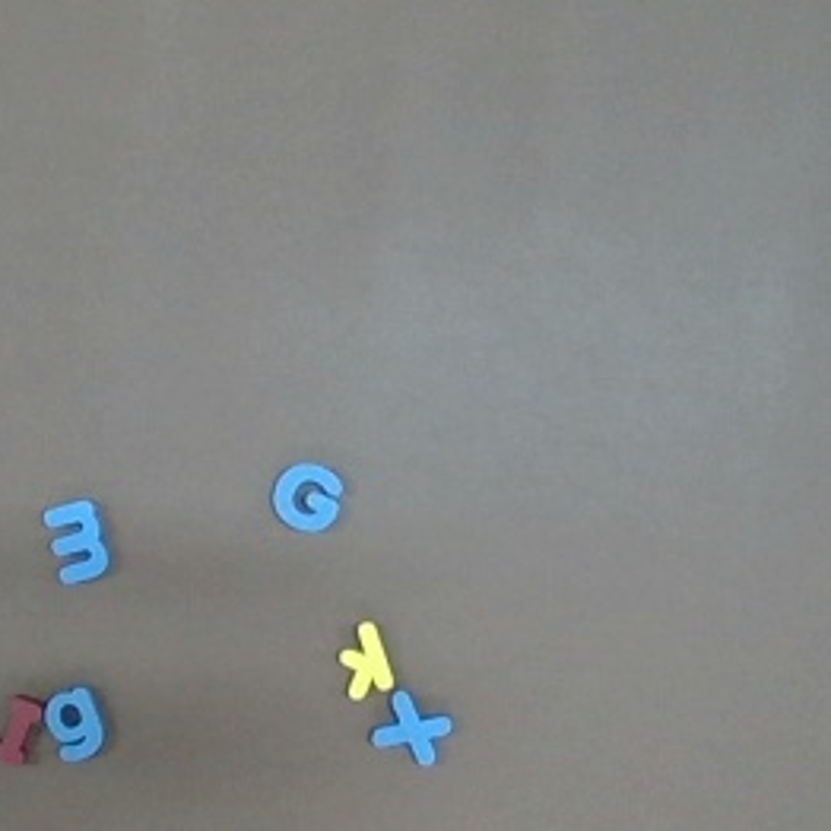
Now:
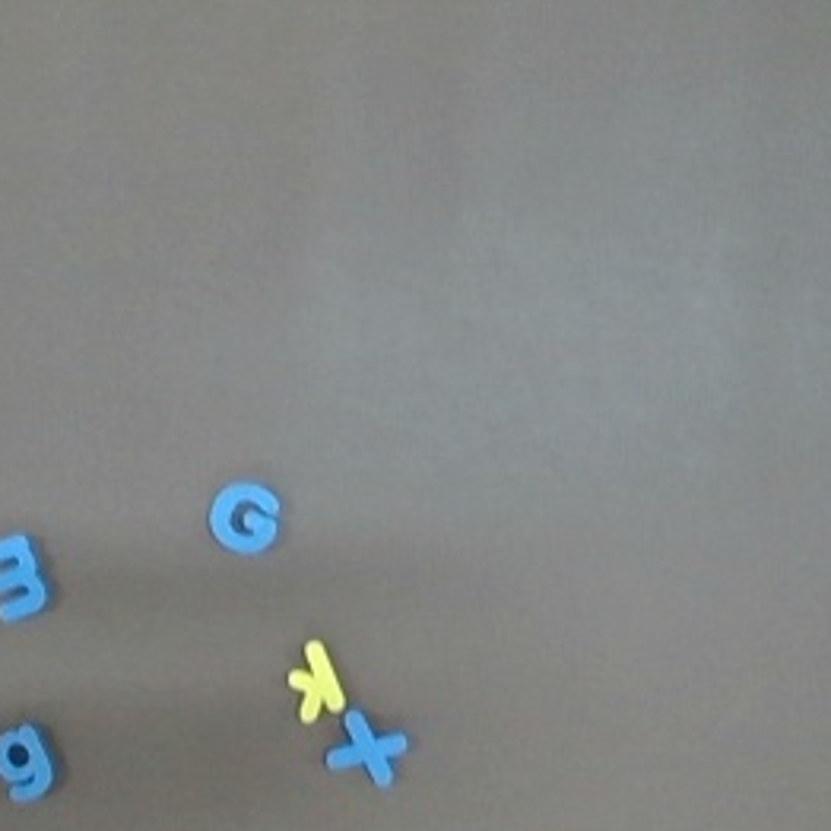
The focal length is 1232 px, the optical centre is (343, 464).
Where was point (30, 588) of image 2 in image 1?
[92, 553]
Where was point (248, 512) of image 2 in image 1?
[312, 492]
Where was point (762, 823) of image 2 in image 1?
[787, 821]
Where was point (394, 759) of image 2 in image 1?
[438, 740]
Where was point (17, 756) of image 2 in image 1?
[69, 717]
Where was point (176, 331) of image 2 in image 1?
[250, 311]
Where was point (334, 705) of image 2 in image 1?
[383, 685]
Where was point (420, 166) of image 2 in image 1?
[498, 166]
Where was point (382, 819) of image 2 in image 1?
[421, 798]
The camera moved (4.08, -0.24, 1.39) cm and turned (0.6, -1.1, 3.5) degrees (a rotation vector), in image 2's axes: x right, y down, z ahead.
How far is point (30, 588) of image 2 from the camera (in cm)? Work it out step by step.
In image 1: (92, 553)
Lens distortion: small
With the camera's turn undone = (92, 553) rotated by (-0.6, 1.1, -3.5) degrees = (123, 580)
Disparity in x = 123 − 30 = 93 px
Pixels from centre = 123 − 343 = -220 px
Depth = (focal length × move right − pixels from centre × move ahead) / disparity = (1232 × 4.08 − (-220) × 1.39) / 93 = (5026.56 − (-305.8)) / 93 = 5332.36 / 93 = 57.3 cm
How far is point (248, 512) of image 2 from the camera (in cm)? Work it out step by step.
In image 1: (312, 492)
Lens distortion: small
With the camera's turn undone = (312, 492) rotated by (-0.6, 1.1, -3.5) degrees = (338, 506)
Disparity in x = 338 − 248 = 90 px
Pixels from centre = 338 − 343 = -5 px
Depth = (focal length × move right − pixels from centre × move ahead) / disparity = (1232 × 4.08 − (-5) × 1.39) / 90 = (5026.56 − (-6.95)) / 90 = 5033.51 / 90 = 55.9 cm
